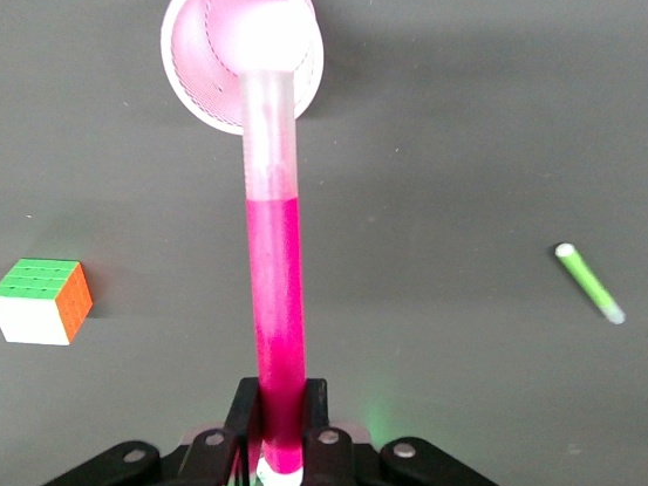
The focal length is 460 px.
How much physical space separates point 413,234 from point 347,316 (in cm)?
12.3

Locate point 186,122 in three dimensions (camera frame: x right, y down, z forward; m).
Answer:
(-0.114, -0.100, 0.375)

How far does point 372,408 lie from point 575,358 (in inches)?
10.10

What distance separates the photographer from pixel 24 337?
1.414 feet

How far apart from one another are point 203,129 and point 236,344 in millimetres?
260

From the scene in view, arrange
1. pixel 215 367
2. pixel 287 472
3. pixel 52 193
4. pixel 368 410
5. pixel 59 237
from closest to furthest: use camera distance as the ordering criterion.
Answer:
pixel 287 472
pixel 52 193
pixel 59 237
pixel 215 367
pixel 368 410

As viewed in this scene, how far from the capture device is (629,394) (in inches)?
22.99

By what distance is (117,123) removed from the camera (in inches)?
14.74

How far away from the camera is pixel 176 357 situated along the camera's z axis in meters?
0.536

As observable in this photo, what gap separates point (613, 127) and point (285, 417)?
0.382m

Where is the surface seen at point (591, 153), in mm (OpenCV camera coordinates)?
(231, -77, 398)

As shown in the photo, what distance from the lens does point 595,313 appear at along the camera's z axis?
1.656 ft

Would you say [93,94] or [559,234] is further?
[559,234]

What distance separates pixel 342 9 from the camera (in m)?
0.331

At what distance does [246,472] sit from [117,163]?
1.116 feet

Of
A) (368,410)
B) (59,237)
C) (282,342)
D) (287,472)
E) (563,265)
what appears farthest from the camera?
(368,410)

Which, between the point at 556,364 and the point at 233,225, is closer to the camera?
the point at 233,225

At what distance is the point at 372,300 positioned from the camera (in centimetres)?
48.9

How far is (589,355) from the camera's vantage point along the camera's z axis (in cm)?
54.2

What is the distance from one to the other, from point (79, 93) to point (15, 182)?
0.114m

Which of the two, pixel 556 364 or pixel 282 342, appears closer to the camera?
pixel 282 342

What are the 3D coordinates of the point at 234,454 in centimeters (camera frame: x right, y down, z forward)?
(-2.3, 5.4, 11.3)

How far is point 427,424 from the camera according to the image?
2.025ft
